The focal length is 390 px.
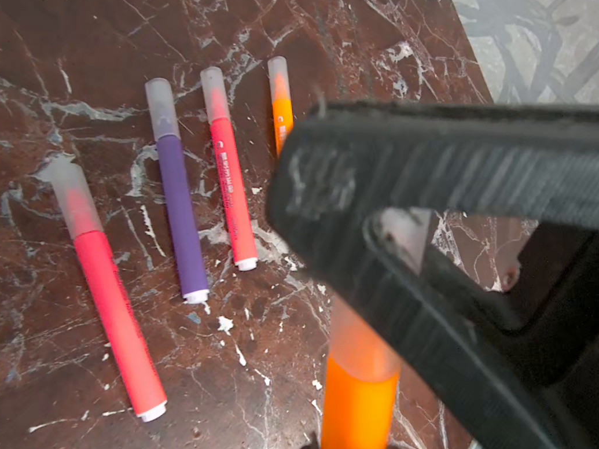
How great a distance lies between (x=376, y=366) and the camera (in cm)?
6.7

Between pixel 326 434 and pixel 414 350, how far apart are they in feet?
0.10

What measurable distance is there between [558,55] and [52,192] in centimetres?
65.1

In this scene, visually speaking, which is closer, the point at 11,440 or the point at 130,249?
the point at 11,440

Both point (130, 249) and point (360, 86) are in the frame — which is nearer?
point (130, 249)

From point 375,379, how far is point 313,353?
0.758 feet

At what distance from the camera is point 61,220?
231mm

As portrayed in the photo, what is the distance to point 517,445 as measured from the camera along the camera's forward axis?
5.4 cm

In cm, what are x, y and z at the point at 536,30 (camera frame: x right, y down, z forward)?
(36.3, -27.5, 56.2)

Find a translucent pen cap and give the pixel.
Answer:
[363,338]

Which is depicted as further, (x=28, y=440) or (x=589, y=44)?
(x=589, y=44)

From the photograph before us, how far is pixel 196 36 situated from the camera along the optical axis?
310mm

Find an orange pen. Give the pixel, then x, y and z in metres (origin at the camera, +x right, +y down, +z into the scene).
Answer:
(354,416), at (0.011, 0.034, 0.071)

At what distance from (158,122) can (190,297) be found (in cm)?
10.6

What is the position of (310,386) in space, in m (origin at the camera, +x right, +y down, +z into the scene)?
(0.010, 0.112, 0.281)

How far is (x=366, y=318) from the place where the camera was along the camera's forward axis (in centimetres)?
5.9

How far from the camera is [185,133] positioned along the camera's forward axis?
28.3 centimetres

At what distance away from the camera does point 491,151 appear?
47 millimetres

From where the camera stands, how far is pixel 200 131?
0.950 feet
